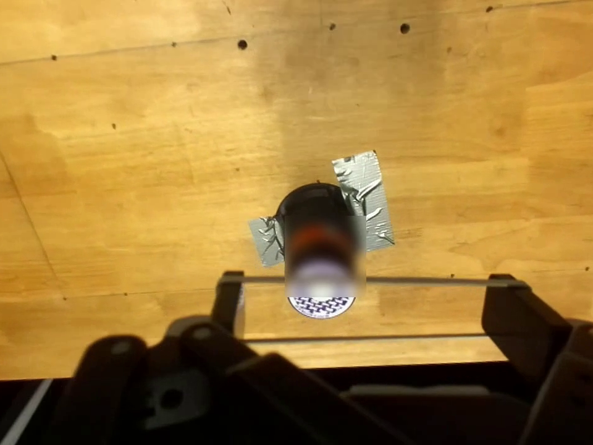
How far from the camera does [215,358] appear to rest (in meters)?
0.104

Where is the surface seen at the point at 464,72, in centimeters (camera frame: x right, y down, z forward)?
(16.4, -14.7, 45.1)

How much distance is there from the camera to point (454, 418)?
8.9cm

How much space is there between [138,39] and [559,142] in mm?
443

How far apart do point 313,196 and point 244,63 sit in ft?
0.509

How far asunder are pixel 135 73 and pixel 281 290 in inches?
12.34

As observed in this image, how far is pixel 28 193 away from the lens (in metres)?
0.532

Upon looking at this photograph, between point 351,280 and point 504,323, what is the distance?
0.260 meters

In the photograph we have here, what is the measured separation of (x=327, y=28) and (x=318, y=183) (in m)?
0.162

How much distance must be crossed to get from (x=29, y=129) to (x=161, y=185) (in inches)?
6.05

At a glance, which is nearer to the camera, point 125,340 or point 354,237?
point 125,340

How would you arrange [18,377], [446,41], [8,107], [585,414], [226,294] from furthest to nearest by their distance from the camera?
[18,377]
[8,107]
[446,41]
[226,294]
[585,414]

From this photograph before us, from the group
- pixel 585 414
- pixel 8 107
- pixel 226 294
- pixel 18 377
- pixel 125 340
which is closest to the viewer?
pixel 585 414

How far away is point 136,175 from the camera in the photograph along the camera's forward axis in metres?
0.517

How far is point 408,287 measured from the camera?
0.586 meters

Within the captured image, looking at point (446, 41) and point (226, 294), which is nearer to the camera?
point (226, 294)

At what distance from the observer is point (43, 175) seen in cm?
52.0

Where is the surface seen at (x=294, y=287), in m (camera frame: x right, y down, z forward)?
(-0.002, 0.059, 0.410)

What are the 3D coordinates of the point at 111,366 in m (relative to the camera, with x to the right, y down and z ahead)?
(-0.041, 0.032, 0.099)

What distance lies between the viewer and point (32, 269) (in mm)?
588

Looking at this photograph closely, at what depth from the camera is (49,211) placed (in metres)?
0.544

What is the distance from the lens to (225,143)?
49.5cm

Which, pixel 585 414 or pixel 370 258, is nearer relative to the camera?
pixel 585 414
